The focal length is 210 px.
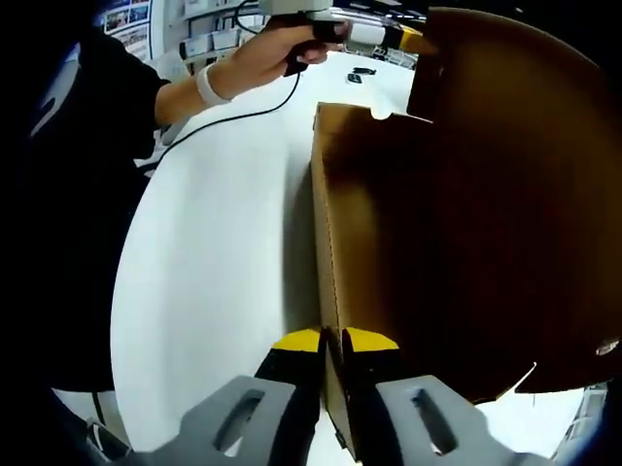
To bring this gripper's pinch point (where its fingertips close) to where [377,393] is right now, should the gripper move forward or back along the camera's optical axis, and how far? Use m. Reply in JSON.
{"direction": "back", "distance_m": 0.076}

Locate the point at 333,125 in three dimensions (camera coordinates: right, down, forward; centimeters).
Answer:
(1.1, -12.5, 20.8)

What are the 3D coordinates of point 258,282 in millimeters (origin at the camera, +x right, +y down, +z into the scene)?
(-61, 43, 178)

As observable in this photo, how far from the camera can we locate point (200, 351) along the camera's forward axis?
135mm

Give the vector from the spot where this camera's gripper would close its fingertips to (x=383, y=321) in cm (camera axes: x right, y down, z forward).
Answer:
(4.3, 2.4, 4.4)

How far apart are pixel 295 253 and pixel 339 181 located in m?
0.108

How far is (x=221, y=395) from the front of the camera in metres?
0.045

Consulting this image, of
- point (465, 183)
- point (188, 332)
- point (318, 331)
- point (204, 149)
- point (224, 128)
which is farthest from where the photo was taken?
point (224, 128)

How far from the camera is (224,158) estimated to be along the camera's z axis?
25.5 centimetres

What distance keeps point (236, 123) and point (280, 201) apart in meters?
0.214

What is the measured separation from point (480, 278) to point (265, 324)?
19.4 cm

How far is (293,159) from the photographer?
270 mm

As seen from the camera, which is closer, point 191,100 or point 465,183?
point 465,183

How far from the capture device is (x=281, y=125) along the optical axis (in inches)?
12.39

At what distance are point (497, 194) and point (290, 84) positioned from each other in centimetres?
54.8

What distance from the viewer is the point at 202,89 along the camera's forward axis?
0.559 ft

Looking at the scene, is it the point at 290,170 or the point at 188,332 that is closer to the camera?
the point at 188,332

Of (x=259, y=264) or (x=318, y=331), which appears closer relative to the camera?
(x=318, y=331)

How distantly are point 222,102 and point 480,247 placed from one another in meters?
0.342

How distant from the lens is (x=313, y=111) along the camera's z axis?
36.1 cm

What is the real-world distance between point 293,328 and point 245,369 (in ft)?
0.189

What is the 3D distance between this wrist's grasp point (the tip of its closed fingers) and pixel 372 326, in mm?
59

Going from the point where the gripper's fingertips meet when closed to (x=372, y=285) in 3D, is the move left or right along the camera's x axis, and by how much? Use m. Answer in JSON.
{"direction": "right", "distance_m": 0.035}

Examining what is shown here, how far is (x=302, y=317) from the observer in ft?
0.551

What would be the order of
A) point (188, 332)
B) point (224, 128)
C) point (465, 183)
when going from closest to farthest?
1. point (188, 332)
2. point (465, 183)
3. point (224, 128)

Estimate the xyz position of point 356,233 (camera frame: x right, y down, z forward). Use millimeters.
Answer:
(33, -3, 212)

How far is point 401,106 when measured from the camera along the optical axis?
47.4 centimetres
